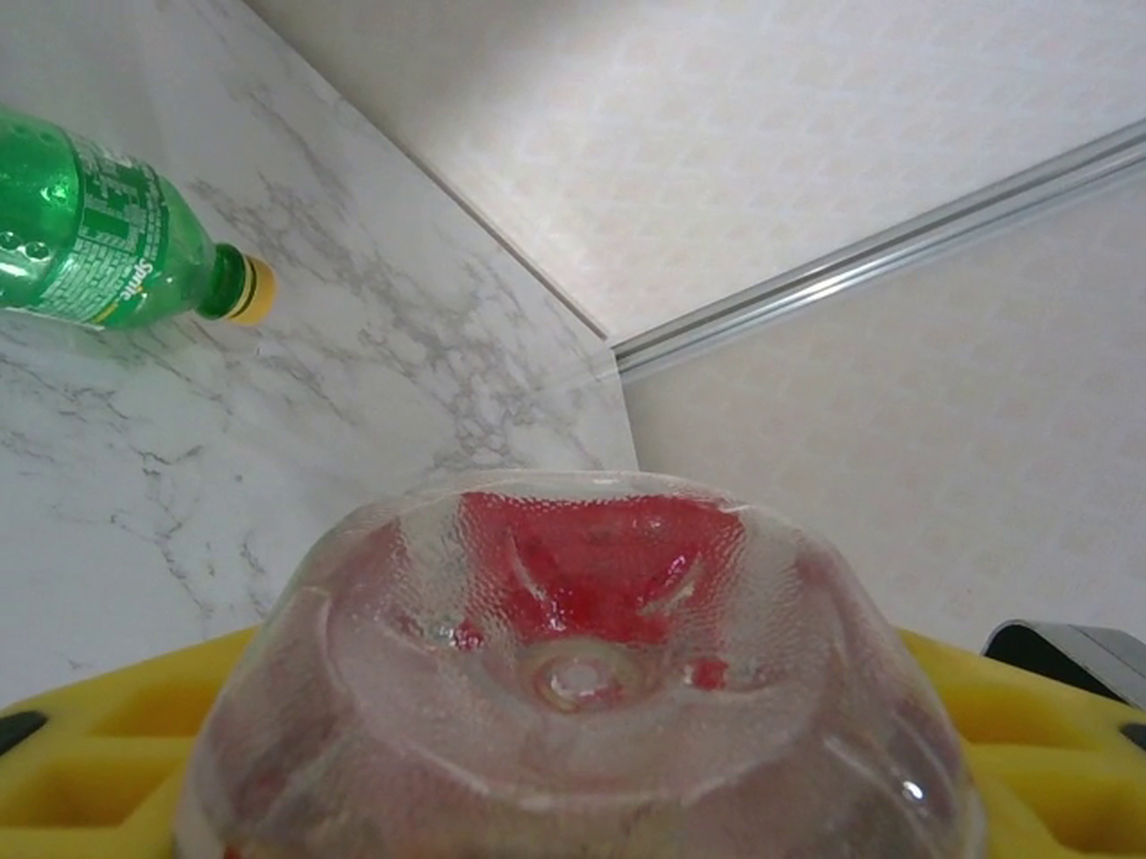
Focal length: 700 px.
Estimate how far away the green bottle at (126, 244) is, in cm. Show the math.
Physical span ~ 5.8 cm
Opposite edges: (109, 328), (144, 165)
Span in pixels = sqrt((144 - 109)**2 + (328 - 165)**2) = 167 px
Depth = focal length * physical span / span in pixels = 700 * 5.8 / 167 = 24.3 cm
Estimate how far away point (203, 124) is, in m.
0.359
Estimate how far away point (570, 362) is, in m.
0.714
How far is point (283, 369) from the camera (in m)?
0.351
